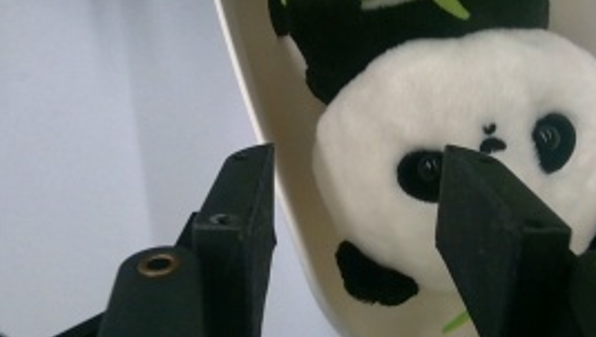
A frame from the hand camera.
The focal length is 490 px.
Going by depth from the camera, is pixel (43,170) the nearer one relative to pixel (494,326)? Write 1 for yes and 0 for no.
=> 0
Pixel (478,244) or pixel (231,137): which one is farther away from the camera?
=> pixel (231,137)
Which has the larger distance to the camera, pixel (532,251) or pixel (23,119)?
=> pixel (23,119)
Please tell me the depth of pixel (175,268) as seen from the camera. I need it in inches.
=> 2.7 in
Using depth, how far is pixel (23,119) from pixel (43,170)? I need it in inches.
=> 1.8 in
